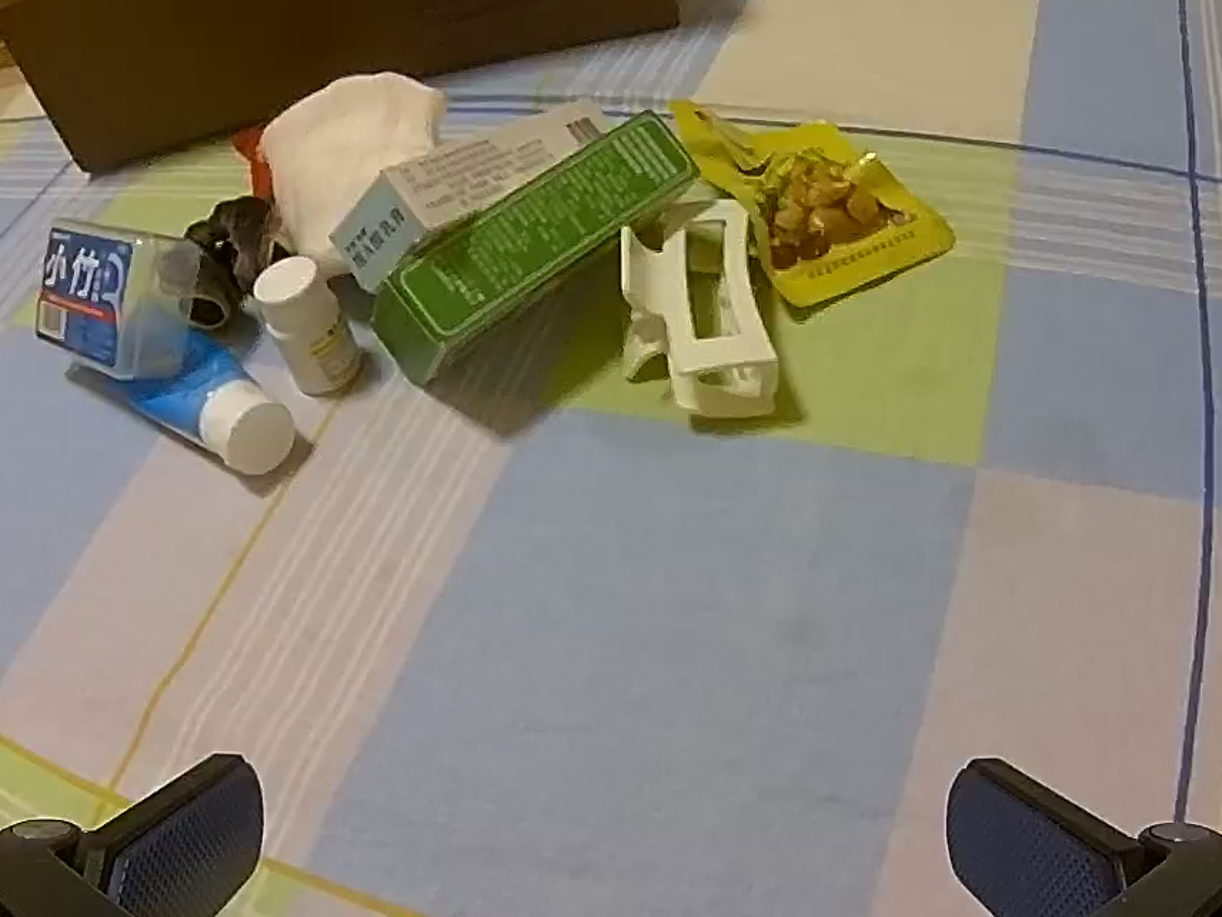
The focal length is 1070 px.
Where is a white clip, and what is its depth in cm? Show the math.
Pixel: (730, 370)
Endpoints: (632, 310), (757, 308)
Span in the image = √((757 - 632)² + (310 - 308)²) = 125 px
Physical span ≈ 4.1 cm
Depth = focal length × physical span / span in the image = 1070 × 4.1 / 125 = 35.1 cm
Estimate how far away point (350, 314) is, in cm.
41.3
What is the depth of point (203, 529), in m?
0.360
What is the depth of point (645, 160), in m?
0.356
